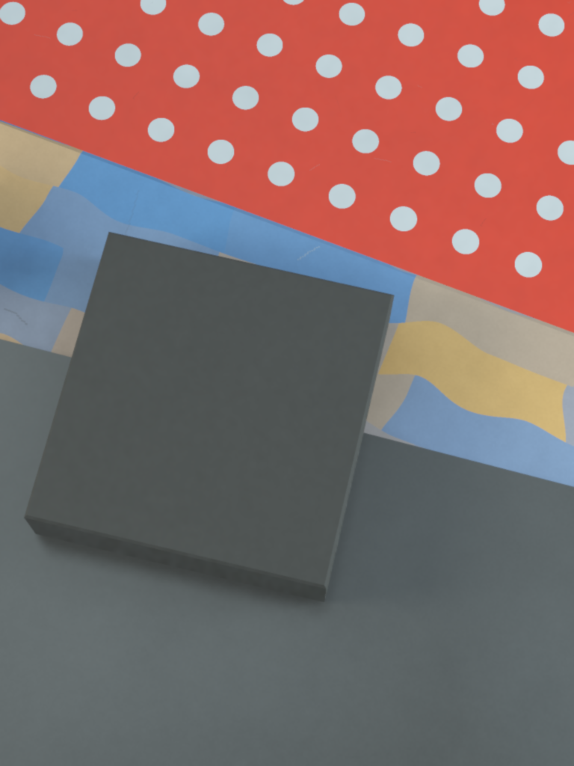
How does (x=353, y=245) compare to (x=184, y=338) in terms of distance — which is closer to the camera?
(x=184, y=338)

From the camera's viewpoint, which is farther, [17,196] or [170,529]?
[17,196]

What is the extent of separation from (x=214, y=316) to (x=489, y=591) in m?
0.118

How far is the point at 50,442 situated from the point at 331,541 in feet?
0.291

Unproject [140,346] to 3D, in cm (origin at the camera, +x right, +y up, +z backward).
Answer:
(-4.4, 1.1, -46.7)

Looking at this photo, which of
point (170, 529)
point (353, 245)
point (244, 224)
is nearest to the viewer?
point (170, 529)

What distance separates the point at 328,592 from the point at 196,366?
79mm

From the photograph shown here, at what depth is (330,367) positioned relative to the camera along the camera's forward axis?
0.465 metres

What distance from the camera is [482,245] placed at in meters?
1.336

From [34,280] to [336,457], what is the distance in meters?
0.120

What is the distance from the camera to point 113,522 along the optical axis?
450 mm

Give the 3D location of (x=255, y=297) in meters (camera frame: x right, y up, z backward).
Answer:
(-0.010, 0.026, -0.472)

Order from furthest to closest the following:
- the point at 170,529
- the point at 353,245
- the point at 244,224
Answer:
1. the point at 353,245
2. the point at 244,224
3. the point at 170,529

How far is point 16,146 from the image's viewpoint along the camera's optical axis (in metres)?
0.515

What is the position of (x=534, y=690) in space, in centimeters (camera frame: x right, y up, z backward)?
(7.4, -9.2, -45.9)

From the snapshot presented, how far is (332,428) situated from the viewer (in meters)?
0.459

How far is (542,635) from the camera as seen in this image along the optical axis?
46.4 cm

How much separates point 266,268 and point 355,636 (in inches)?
4.55

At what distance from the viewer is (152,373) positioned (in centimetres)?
46.4

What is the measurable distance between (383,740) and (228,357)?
0.123 metres

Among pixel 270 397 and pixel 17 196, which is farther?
pixel 17 196

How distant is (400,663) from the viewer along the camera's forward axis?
0.461 meters

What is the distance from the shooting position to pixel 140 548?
1.489 ft
